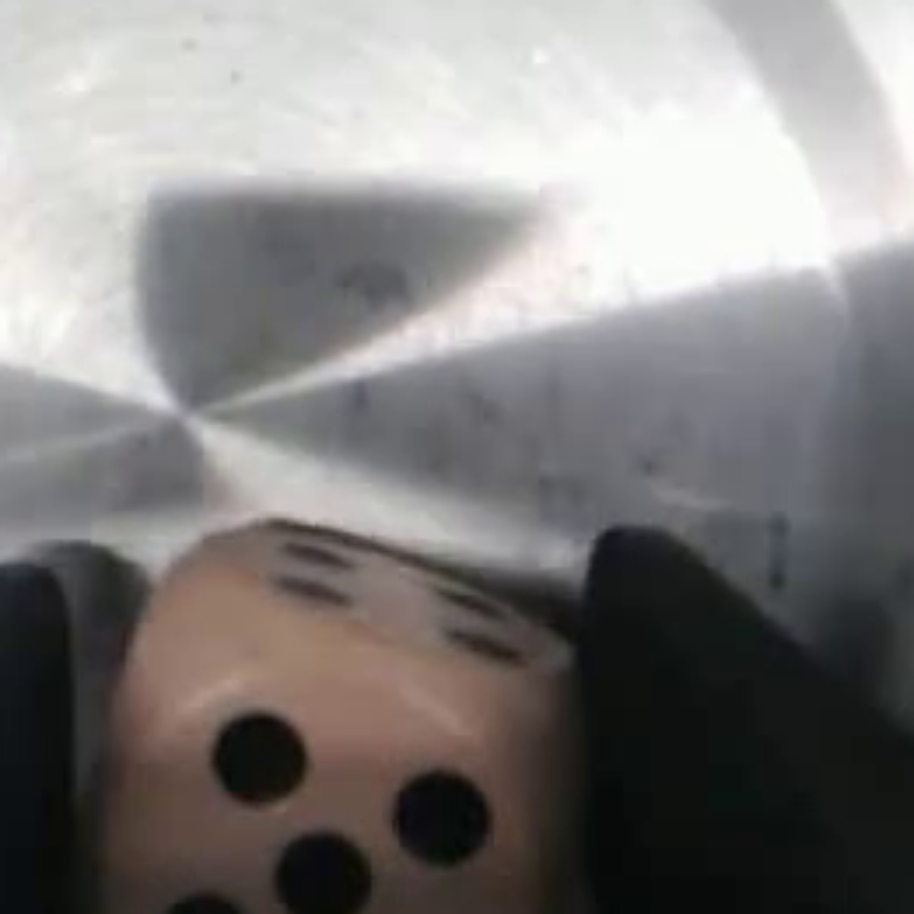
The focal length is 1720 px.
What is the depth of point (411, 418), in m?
0.131
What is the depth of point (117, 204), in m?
0.133
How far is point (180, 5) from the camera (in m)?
0.133
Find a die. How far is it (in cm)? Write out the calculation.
Position in the image: (323, 835)
Edge pixels: (98, 765), (557, 880)
Size in pixels = sqrt((557 - 98)^2 + (880 - 765)^2) = 473 px
Real size ≈ 2.8 cm
Distance = focal length * real size / size in pixels = 1720 * 2.8 / 473 = 10.2 cm
